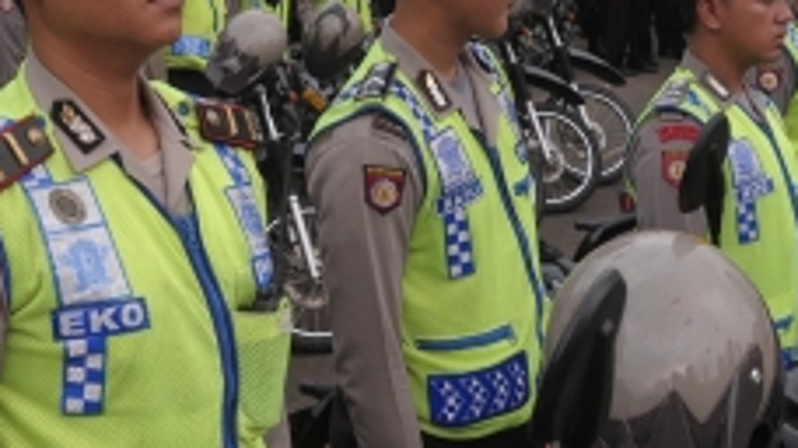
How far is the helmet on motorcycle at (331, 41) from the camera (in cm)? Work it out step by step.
Opposite edges: (354, 11), (309, 73)
True span ≈ 35.6 cm
Span in the image = sqrt((354 - 309)^2 + (73 - 11)^2) = 77 px
Focal length ≈ 1680 px
Depth = focal length * true span / span in the image = 1680 * 35.6 / 77 = 776.7 cm
